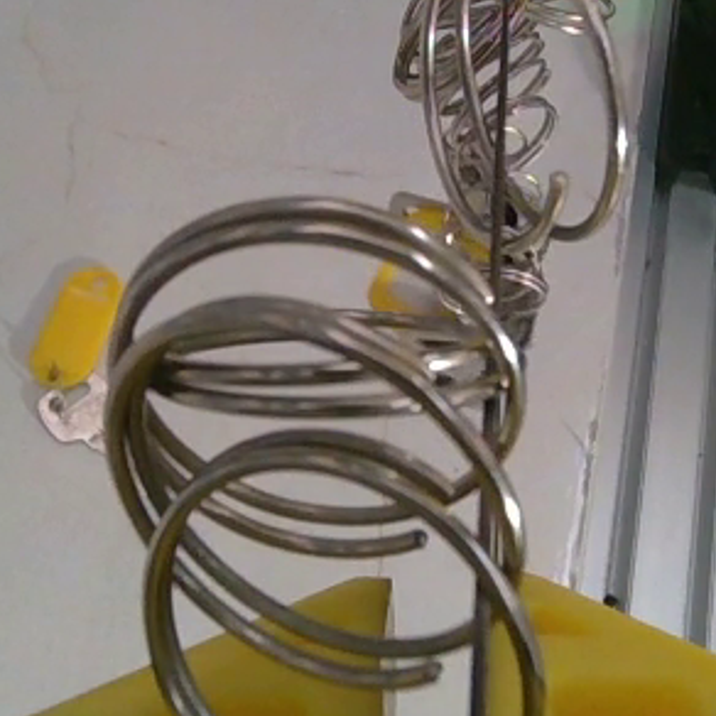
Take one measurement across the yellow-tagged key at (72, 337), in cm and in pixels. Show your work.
True span ~ 4.7 cm
Edge pixels: (51, 386), (102, 269)
Span in the image = sqrt((102 - 51)**2 + (386 - 269)**2) = 128 px
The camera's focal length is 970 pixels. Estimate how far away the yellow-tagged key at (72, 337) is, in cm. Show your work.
Depth = focal length * true span / span in the image = 970 * 4.7 / 128 = 35.6 cm
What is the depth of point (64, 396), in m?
0.329
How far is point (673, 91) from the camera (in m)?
0.442
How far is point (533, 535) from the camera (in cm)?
33.7
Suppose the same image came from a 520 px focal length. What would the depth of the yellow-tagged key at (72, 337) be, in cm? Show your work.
Depth = focal length * true span / span in the image = 520 * 4.7 / 128 = 19.1 cm
